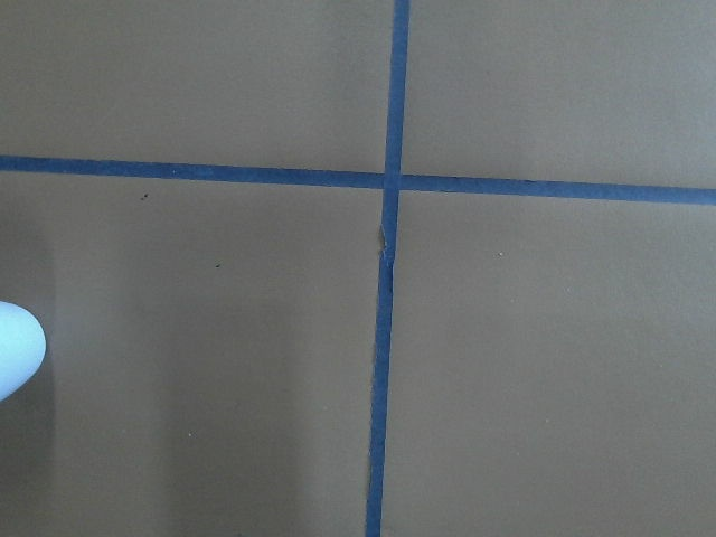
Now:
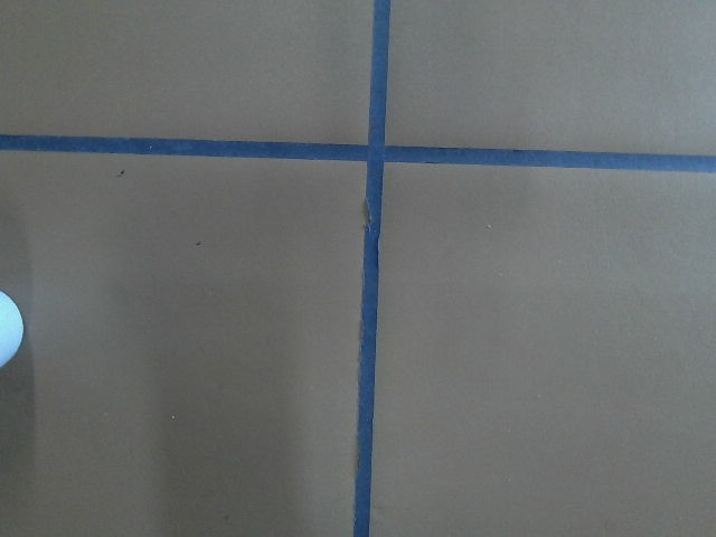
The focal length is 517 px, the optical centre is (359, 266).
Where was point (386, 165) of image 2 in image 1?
[402, 192]
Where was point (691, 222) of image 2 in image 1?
[697, 252]
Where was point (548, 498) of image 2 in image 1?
[555, 520]
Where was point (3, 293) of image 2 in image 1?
[27, 311]
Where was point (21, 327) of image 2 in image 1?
[44, 344]
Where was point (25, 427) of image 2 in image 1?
[44, 443]
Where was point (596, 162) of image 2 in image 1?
[605, 193]
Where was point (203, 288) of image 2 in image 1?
[221, 309]
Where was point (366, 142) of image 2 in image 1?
[382, 170]
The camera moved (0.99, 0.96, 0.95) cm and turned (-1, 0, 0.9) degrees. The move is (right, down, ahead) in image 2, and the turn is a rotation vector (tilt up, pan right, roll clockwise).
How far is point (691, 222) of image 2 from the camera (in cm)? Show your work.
In image 1: (697, 252)
Lens distortion: small
With the camera's turn undone = (697, 252) rotated by (1, 0, -0.9) degrees = (697, 238)
Disparity in y = 238 - 222 = 16 px
Pixels from centre = 238 - 266 = -28 px
Depth = (focal length · move down - pixels from centre · move ahead) / disparity = (517 · 0.96 - (-28) · 0.95) / 16 = (496.32 - (-26.6)) / 16 = 522.92 / 16 = 32.7 cm
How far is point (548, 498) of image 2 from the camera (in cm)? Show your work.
In image 1: (555, 520)
Lens distortion: small
With the camera's turn undone = (555, 520) rotated by (1, 0, -0.9) degrees = (557, 506)
Disparity in x = 557 - 548 = 9 px, too small to triangulate
Estimated depth ≈ 33.1 cm
